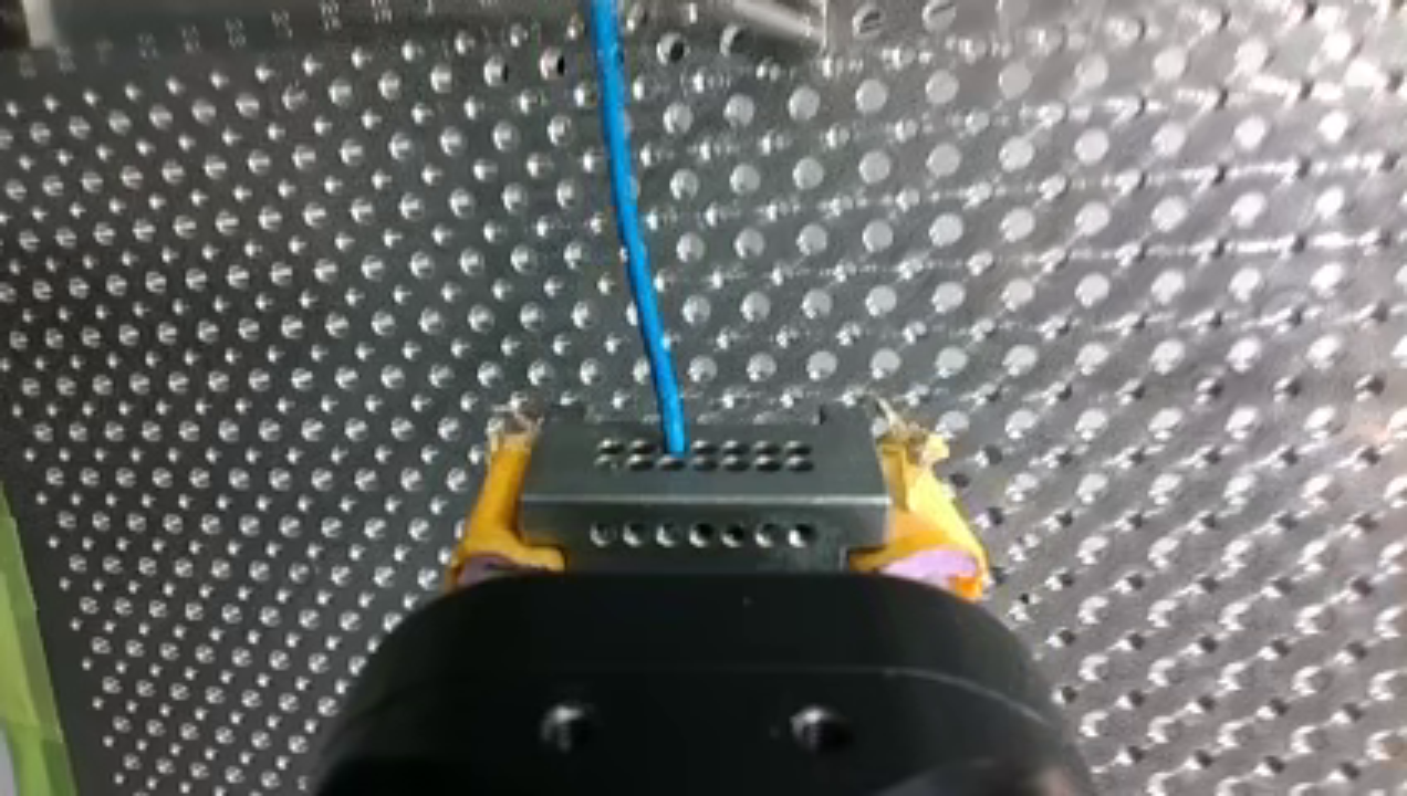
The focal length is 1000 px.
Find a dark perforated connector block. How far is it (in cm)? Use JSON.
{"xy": [758, 505], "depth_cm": 11.1}
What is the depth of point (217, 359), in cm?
39.2
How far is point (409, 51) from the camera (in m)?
0.335
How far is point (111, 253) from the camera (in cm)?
39.4
